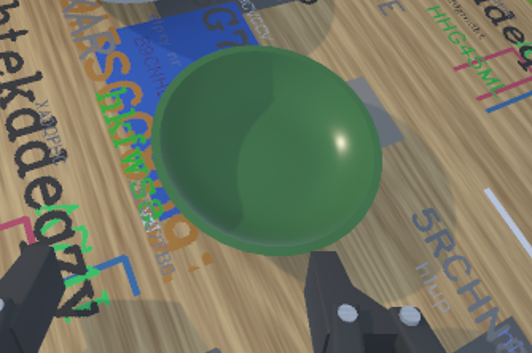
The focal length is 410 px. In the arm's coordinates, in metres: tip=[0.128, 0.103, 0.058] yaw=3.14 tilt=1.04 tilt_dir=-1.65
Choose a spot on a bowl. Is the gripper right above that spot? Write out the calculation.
Bowl: pixel (266, 150)
Where the gripper would land if lowered vertically: (181, 280)
Gap right in the picture ≈ 0.030 m
Gap up in the picture ≈ 0.050 m
Picture right, in the arm's axes = (cos(yaw), sin(yaw)) = (cos(3.14), sin(3.14)) = (-1.000, 0.002)
Picture up, in the arm's axes = (-sin(yaw), cos(yaw)) = (-0.002, -1.000)
Move = gap right × picture right + gap up × picture up = 0.030 × (-1.000, 0.002) + 0.050 × (-0.002, -1.000) = (-0.030, -0.050) m
New position = tip + move = (0.128, 0.103) + (-0.030, -0.050) = (0.098, 0.053) m
Distance to move = √((-0.030)² + (-0.050)²) = 0.058 m
Lined up (within 0.02 m)? 0.058 ≥ 0.02, so no
